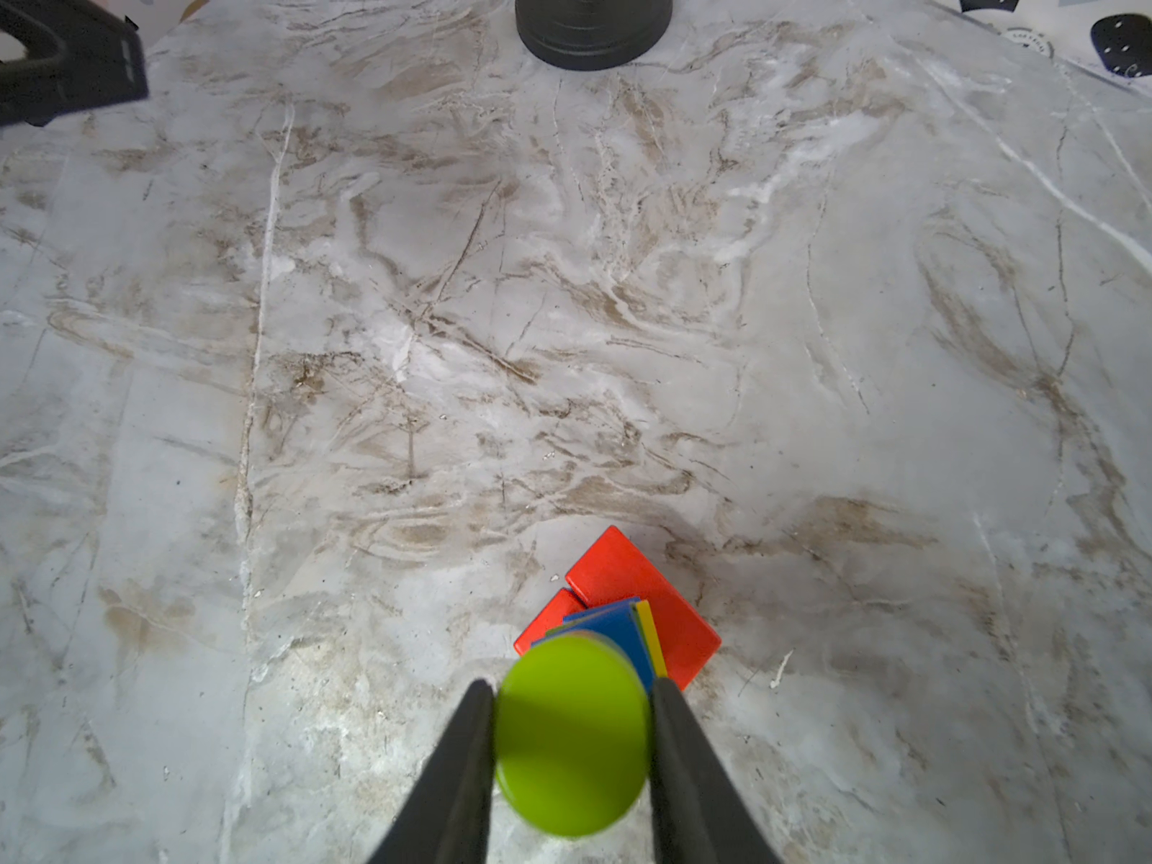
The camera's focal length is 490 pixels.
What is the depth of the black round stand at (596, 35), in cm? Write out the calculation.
True size ≈ 10.2 cm
Edge pixels: (519, 35), (662, 35)
Apparent size = 662 − 519 = 143 px
Distance from the camera = focal length × true size ÷ apparent size = 490 × 10.2 ÷ 143 = 35.0 cm
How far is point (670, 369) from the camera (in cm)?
27.0
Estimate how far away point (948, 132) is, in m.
0.30
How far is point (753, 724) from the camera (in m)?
0.21
